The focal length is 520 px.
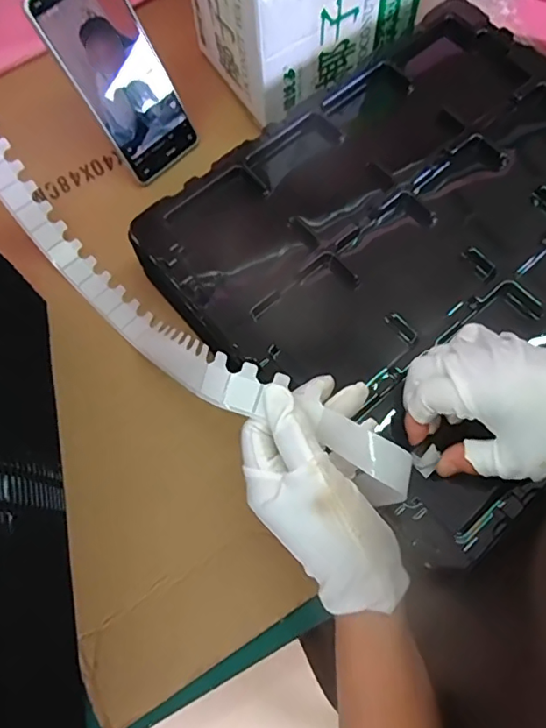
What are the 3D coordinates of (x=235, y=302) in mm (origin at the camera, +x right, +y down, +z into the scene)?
(-31, -51, 432)

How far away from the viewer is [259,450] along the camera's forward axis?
0.309 m

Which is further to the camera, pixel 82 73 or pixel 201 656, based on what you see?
pixel 82 73

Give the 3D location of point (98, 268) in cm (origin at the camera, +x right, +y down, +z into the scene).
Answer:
(-15.9, -8.7, 47.2)

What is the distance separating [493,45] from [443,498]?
391mm

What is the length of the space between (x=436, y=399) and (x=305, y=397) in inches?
3.07

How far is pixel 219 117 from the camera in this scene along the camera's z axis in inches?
20.60

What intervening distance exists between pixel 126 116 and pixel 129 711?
468mm

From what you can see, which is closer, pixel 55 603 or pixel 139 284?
pixel 55 603

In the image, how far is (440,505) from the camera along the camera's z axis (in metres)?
0.335

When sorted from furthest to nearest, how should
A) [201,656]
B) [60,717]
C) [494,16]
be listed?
[494,16]
[201,656]
[60,717]

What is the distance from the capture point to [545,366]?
293 millimetres

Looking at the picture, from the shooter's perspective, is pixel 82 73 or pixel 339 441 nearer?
pixel 339 441

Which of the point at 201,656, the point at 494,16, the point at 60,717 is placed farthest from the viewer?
the point at 494,16

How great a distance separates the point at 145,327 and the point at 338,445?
0.732 feet

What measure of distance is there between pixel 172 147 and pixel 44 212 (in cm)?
13.3

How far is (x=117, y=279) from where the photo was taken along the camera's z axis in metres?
0.469

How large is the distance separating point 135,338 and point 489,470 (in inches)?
11.57

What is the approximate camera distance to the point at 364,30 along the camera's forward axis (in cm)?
47.0

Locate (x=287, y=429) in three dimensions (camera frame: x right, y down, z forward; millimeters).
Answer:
(8, 37, 297)

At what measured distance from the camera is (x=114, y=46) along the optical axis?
42.8 cm

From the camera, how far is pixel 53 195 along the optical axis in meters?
0.499

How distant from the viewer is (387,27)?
0.485 meters
